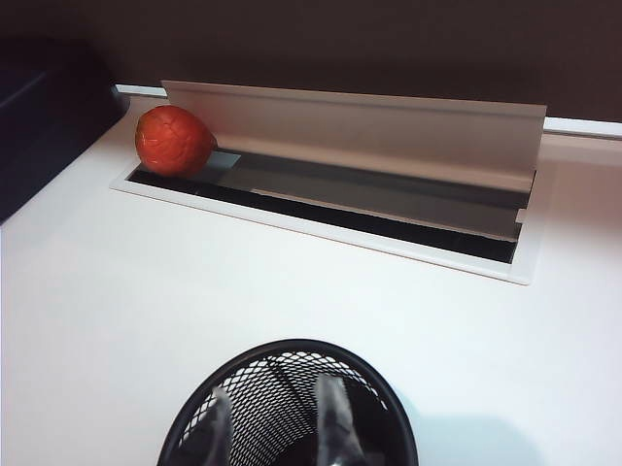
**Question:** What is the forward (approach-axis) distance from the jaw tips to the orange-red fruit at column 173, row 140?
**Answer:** approximately 0.347 metres

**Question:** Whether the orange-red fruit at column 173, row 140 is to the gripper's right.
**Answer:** no

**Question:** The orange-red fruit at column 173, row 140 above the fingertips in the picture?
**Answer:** yes

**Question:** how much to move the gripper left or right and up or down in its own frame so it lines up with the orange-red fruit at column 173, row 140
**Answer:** left: 0.137 metres, then down: 0.067 metres

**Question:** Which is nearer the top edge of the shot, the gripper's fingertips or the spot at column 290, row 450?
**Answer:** the gripper's fingertips

